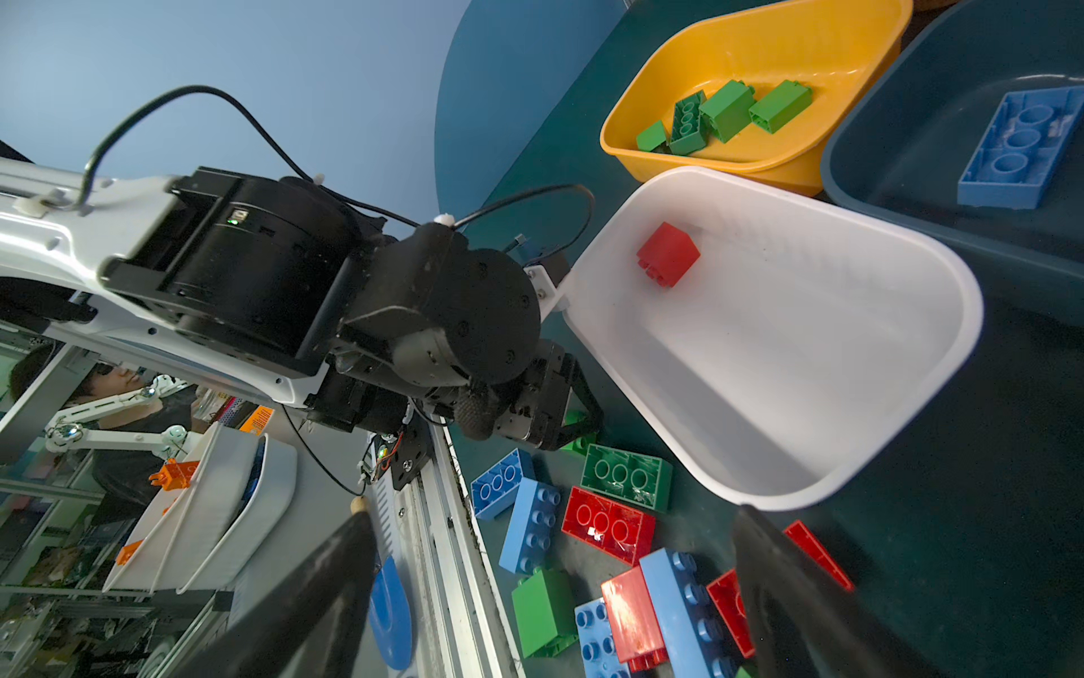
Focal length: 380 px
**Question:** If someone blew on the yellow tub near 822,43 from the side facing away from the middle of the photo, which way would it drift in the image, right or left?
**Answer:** left

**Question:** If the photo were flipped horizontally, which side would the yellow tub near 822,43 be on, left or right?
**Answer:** left

